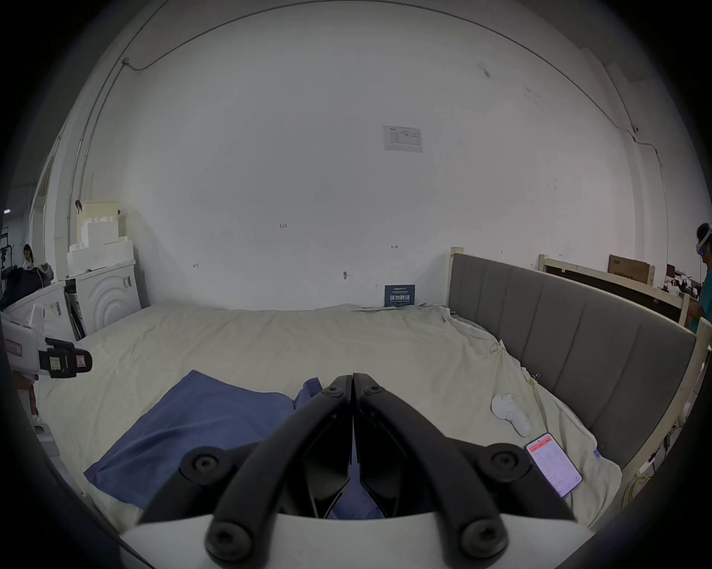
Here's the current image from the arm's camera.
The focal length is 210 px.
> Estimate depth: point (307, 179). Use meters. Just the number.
1.034
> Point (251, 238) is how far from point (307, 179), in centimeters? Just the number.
46.0
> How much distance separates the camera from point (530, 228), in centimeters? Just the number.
112.3
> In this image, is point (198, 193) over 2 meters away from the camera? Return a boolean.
False
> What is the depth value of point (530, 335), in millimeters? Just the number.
469
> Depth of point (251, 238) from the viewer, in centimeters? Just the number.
109.3
